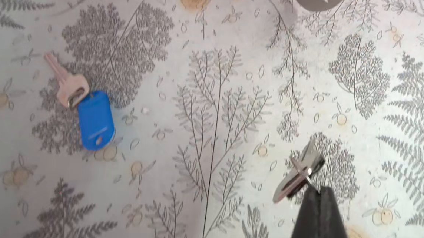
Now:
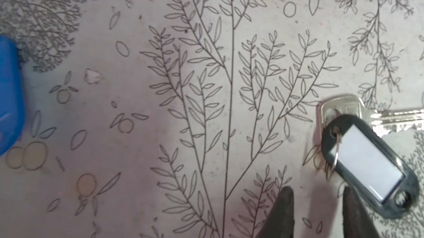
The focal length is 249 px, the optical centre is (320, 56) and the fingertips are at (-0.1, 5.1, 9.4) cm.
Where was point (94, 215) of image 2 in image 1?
[139, 184]
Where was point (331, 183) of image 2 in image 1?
[266, 163]
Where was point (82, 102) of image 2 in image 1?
[138, 123]
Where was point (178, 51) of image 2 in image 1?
[191, 97]
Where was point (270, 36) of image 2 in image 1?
[238, 89]
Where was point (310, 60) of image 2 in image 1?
[258, 100]
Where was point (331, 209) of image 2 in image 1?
[266, 177]
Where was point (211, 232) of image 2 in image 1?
[201, 191]
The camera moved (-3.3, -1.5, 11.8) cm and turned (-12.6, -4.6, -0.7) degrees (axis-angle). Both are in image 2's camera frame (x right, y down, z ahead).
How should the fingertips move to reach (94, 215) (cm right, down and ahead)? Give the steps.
In image 1: (139, 184)
Lens distortion: small
Without the rotation = (139, 184) rotated by (12.6, 4.6, 0.7) degrees = (179, 115)
Disparity in y = 115 - 215 = -100 px
Pixels from centre = 115 - 56 = 59 px
Depth = (focal length * move down - pixels from centre * move ahead) / disparity = (249 * (-1.5) - 59 * 11.8) / (-100) = (-373.5 - 696.2) / (-100) = -1069.7 / (-100) = 10.7 cm
Right of the camera ≈ -9.8 cm
Down from the camera ≈ 6.4 cm
From the fingertips = (right, down, depth) - fingertips = (-9.8, 6.4, 10.7) - (-0.1, 5.1, 9.4) = (-9.7, 1.3, 1.3) cm
Between the fingers? no
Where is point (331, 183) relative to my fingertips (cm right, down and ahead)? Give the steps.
In image 1: (266, 163)
Lens distortion: small
Without the rotation = (266, 163) rotated by (12.6, 4.6, 0.7) degrees = (289, 101)
Disparity in y = 101 - 183 = -82 px
Pixels from centre = 101 - 56 = 45 px
Depth = (focal length * move down - pixels from centre * move ahead) / disparity = (249 * (-1.5) - 45 * 11.8) / (-82) = (-373.5 - 531) / (-82) = -904.5 / (-82) = 11.0 cm
Right of the camera ≈ 0.5 cm
Down from the camera ≈ 5.2 cm
From the fingertips = (right, down, depth) - fingertips = (0.5, 5.2, 11.0) - (-0.1, 5.1, 9.4) = (0.6, 0.1, 1.6) cm
Between the fingers? maybe
